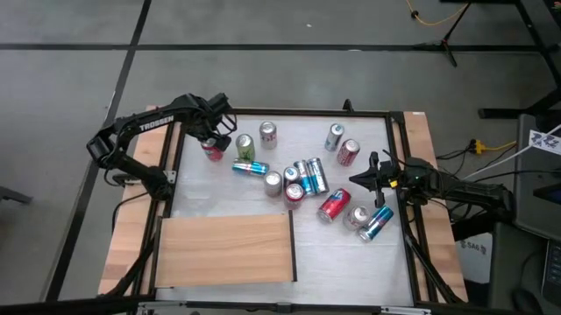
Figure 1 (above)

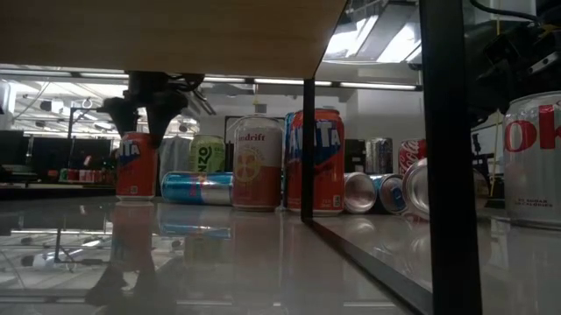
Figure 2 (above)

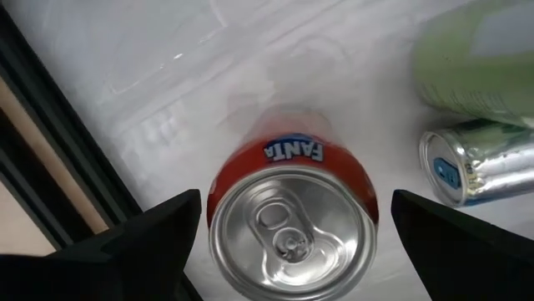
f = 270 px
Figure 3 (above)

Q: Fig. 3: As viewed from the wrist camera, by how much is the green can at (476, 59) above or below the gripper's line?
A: up by 0.054 meters
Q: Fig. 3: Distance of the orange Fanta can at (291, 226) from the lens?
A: around 0.090 meters
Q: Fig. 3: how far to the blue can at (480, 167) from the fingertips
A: around 0.121 meters
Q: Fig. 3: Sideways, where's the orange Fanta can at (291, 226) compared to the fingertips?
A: left by 0.003 meters
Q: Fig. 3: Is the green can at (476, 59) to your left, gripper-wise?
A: no
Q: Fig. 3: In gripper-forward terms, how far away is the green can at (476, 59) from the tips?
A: around 0.029 meters
